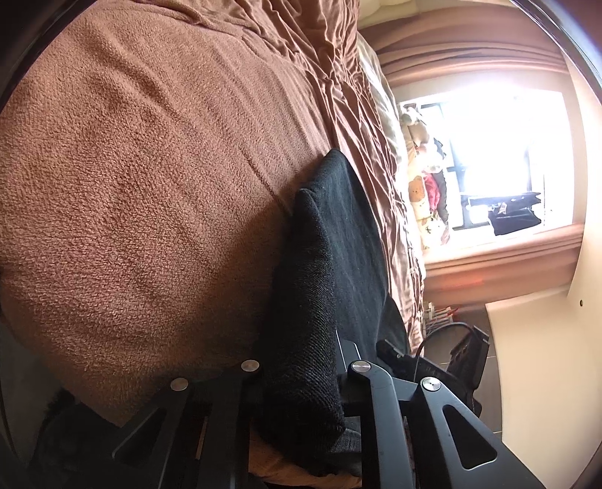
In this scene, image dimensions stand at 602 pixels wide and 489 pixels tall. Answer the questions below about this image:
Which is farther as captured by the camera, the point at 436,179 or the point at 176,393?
the point at 436,179

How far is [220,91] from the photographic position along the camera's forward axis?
0.120 metres

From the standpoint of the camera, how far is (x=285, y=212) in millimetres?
177

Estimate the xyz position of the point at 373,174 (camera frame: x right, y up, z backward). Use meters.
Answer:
(0.182, 0.220, -0.545)

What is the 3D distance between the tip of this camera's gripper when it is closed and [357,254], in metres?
0.136

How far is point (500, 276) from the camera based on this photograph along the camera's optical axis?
1500 mm

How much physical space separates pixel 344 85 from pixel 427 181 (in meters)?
1.467

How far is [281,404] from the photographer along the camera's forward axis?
0.068 metres

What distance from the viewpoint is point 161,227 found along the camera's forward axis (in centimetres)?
8.3

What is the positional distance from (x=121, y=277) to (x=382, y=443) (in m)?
0.098

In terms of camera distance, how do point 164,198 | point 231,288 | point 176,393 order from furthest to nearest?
1. point 231,288
2. point 164,198
3. point 176,393

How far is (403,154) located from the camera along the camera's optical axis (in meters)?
0.993

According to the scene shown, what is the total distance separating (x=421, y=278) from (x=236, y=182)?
1.205m

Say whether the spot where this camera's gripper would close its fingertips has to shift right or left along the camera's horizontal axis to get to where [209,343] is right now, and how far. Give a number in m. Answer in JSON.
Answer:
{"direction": "left", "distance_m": 0.042}

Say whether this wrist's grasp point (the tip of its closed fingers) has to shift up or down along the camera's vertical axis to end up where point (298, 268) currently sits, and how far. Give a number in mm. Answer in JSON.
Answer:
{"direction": "up", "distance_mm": 30}

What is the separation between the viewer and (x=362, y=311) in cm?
23.8

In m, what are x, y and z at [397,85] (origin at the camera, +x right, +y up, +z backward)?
(0.651, 1.194, -1.143)

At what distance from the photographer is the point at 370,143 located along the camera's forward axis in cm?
55.4

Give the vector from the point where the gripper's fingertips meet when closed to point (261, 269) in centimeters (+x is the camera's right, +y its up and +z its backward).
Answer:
(-2.5, 2.9, -0.9)

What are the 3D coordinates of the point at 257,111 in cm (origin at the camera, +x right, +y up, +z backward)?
(-3.7, 12.4, -16.2)

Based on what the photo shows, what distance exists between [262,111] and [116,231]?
0.527 ft

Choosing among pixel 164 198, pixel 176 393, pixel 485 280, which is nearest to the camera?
pixel 176 393

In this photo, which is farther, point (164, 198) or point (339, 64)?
point (339, 64)

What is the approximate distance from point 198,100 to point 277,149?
0.087 metres

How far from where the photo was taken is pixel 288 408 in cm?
6.8

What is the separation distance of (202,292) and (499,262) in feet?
7.141
